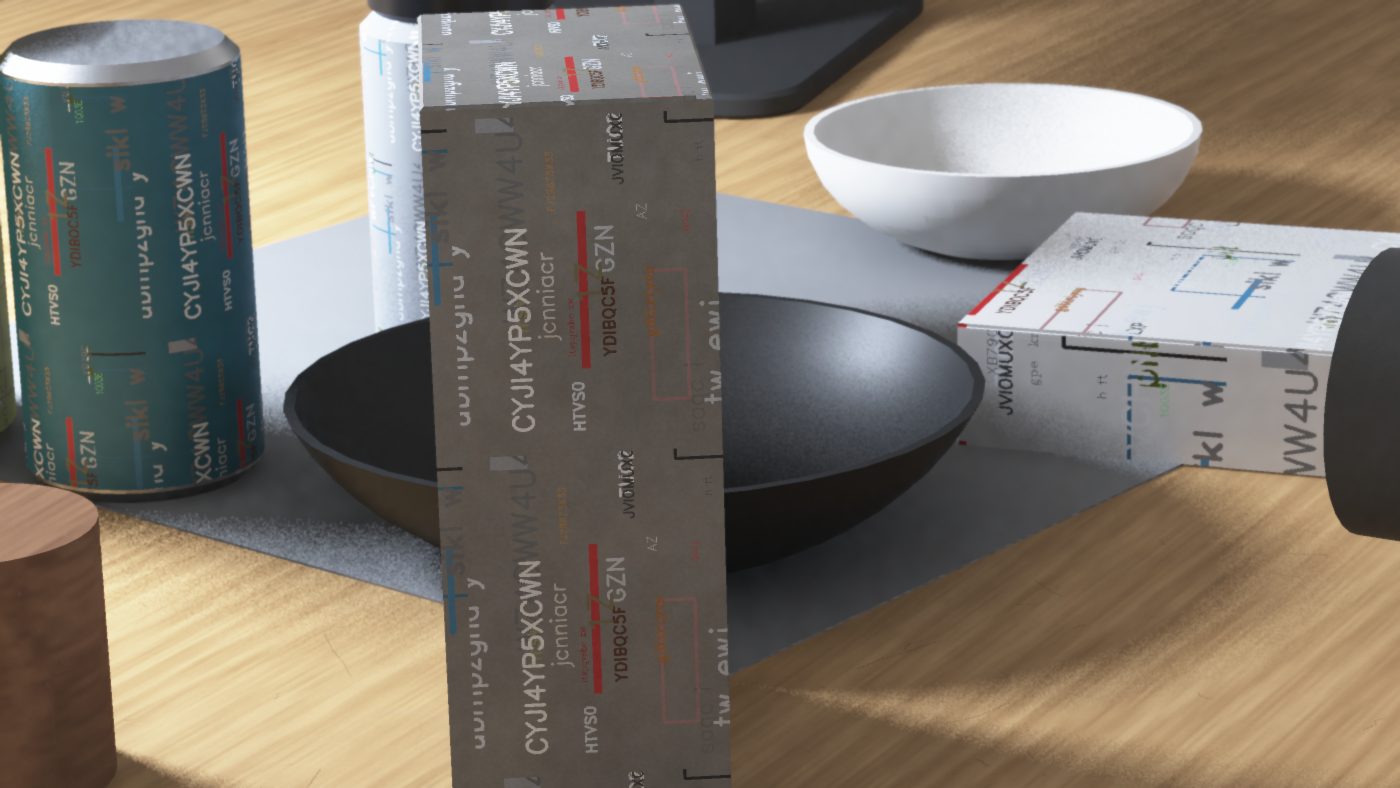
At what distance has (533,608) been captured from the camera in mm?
847

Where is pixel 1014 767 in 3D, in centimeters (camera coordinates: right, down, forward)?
(7.1, 8.4, 89.8)

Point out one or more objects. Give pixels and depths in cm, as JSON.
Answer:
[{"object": "can", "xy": [132, 258], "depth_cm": 106.5}, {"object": "box", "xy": [576, 397], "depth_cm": 83.4}]

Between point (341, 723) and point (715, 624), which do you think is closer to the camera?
point (715, 624)

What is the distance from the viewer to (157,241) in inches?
41.95

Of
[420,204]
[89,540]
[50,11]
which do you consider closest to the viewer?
[89,540]

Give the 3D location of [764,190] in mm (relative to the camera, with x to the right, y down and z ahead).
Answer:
(23, -71, 1401)

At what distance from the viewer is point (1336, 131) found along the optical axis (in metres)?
1.462

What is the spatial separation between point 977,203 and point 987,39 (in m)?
0.376

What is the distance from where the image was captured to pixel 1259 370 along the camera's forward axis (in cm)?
108.2

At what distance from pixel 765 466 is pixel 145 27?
0.685ft

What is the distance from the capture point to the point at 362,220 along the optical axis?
1.374 meters

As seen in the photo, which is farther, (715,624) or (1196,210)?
(1196,210)

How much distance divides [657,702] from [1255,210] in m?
0.555

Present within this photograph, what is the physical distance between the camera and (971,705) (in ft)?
3.064

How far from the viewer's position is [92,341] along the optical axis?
42.22 inches

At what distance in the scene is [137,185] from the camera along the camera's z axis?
3.477 ft

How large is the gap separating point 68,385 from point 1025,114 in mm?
422
